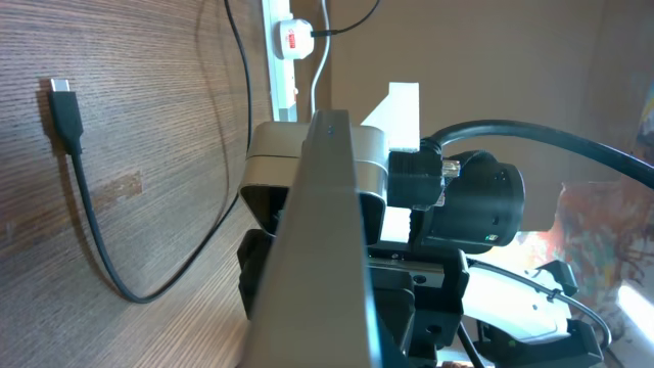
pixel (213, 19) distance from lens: 320 millimeters
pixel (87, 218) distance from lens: 197 millimeters
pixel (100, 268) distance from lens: 209 millimeters
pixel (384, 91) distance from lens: 876 millimeters
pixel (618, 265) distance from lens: 2089 millimeters
